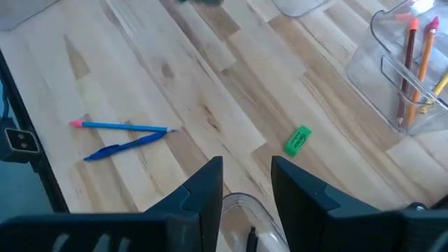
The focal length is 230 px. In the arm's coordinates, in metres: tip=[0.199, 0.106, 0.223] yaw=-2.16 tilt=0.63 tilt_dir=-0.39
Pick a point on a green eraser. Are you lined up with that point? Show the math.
Green eraser: at (297, 140)
Spot straight below the gripper: (258, 180)
Offset right in the image ≈ 0.060 m
Offset up in the image ≈ 0.059 m
Image right, in the arm's axes = (cos(yaw), sin(yaw)) = (cos(-2.16), sin(-2.16)) = (-0.556, -0.831)
Image up, in the arm's axes = (-sin(yaw), cos(yaw)) = (0.831, -0.556)
Move = offset right * image right + offset up * image up = 0.060 * (-0.556, -0.831) + 0.059 * (0.831, -0.556) = (0.016, -0.083) m
Target = tip + move = (0.199, 0.106) + (0.016, -0.083) = (0.215, 0.023) m
Length of the move = sqrt(0.016^2 + (-0.083)^2) = 0.085 m
Lined up (within 0.02 m)? 0.085 >= 0.02, so no
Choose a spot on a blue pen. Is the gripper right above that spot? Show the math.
Blue pen: at (110, 150)
Spot straight below the gripper: (258, 180)
Offset right in the image ≈ -0.237 m
Offset up in the image ≈ 0.047 m
Image right, in the arm's axes = (cos(yaw), sin(yaw)) = (cos(-2.16), sin(-2.16)) = (-0.556, -0.831)
Image up, in the arm's axes = (-sin(yaw), cos(yaw)) = (0.831, -0.556)
Move = offset right * image right + offset up * image up = -0.237 * (-0.556, -0.831) + 0.047 * (0.831, -0.556) = (0.171, 0.171) m
Target = tip + move = (0.199, 0.106) + (0.171, 0.171) = (0.370, 0.277) m
Length of the move = sqrt(0.171^2 + 0.171^2) = 0.242 m
Lined up (within 0.02 m)? 0.242 >= 0.02, so no
